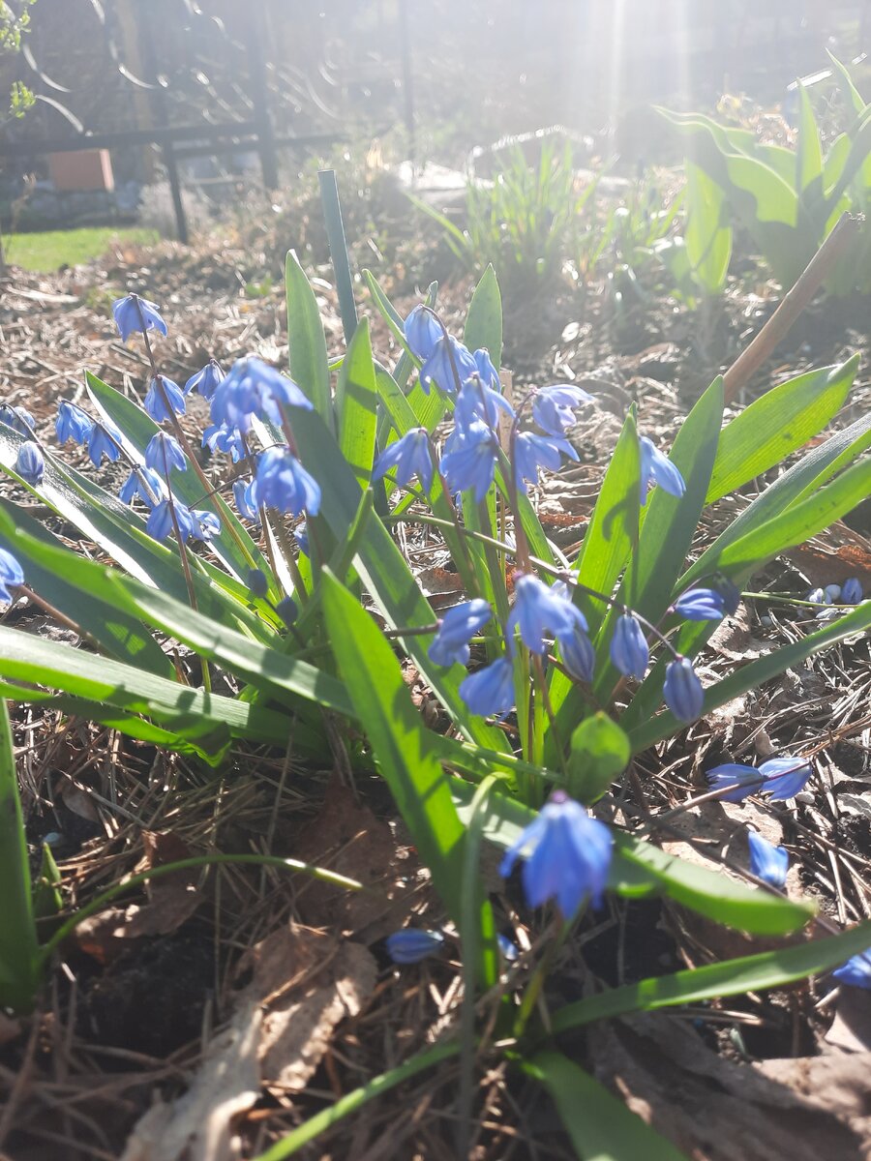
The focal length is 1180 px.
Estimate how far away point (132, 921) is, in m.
0.233
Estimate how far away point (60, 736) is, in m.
0.286
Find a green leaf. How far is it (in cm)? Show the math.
Location: (400, 742)
Edge pixels: (326, 571), (459, 919)
Size in the image = √((459 − 326)² + (919 − 571)²) = 373 px
True size ≈ 6.4 cm
Depth = focal length × true size / size in the image = 1180 × 6.4 / 373 = 20.2 cm
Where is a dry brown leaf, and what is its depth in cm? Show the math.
Location: (303, 997)
Edge pixels: (275, 1084), (324, 935)
Size in the image = √((324 − 275)² + (1084 − 935)²) = 157 px
True size ≈ 2.9 cm
Depth = focal length × true size / size in the image = 1180 × 2.9 / 157 = 21.8 cm
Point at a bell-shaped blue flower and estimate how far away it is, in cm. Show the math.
Location: (562, 855)
Edge pixels: (564, 917), (567, 796)
Size in the image = √((567 − 564)² + (917 − 796)²) = 121 px
True size ≈ 1.7 cm
Depth = focal length × true size / size in the image = 1180 × 1.7 / 121 = 16.6 cm
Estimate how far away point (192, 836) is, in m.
0.256
